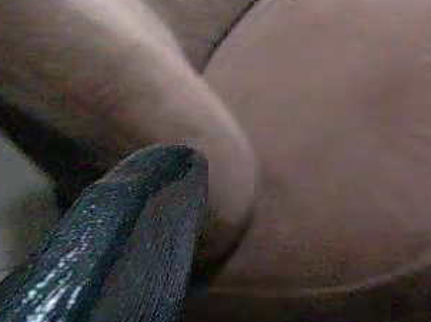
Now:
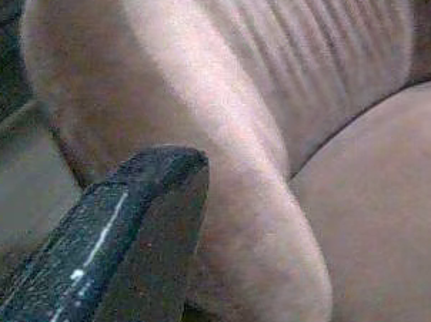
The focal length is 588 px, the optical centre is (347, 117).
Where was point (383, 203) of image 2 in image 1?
[286, 73]
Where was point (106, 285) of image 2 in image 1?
on the gripper
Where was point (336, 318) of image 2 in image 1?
[263, 174]
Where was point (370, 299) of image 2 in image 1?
[291, 153]
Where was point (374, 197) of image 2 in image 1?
[277, 71]
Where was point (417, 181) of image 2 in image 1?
[313, 47]
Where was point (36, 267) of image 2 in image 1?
on the gripper
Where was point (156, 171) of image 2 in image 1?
on the gripper
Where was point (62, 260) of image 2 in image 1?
on the gripper
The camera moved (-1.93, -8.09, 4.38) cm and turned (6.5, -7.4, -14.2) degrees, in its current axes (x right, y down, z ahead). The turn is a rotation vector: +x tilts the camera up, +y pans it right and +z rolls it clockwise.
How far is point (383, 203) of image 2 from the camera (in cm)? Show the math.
Match in image 1: (286, 73)
Lens distortion: small
With the camera's turn undone = (286, 73) rotated by (-6.5, 7.4, 14.2) degrees = (366, 135)
Shift in y = 135 - 203 = -68 px
Pixels from centre = 135 - 117 = 18 px
Depth = (focal length * move down - pixels from centre * move ahead) / shift = (588 * (-8.09) - 18 * 4.38) / (-68) = (-4756.92 - 78.84) / (-68) = -4835.76 / (-68) = 71.1 cm
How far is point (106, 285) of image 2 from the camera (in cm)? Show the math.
Match in image 1: it moves with the camera, so can't triangulate
Depth: about 6.3 cm
